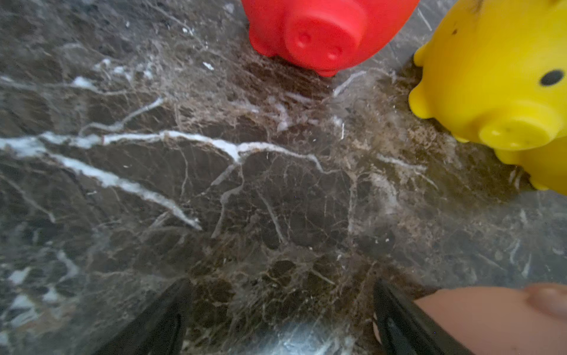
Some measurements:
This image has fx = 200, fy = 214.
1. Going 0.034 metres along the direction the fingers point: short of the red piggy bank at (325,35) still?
Yep.
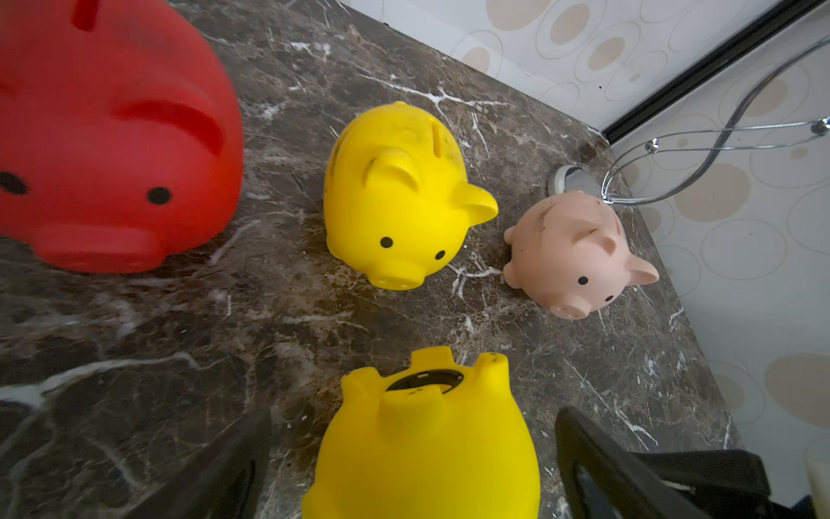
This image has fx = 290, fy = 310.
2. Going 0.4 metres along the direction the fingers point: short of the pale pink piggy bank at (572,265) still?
Nope.
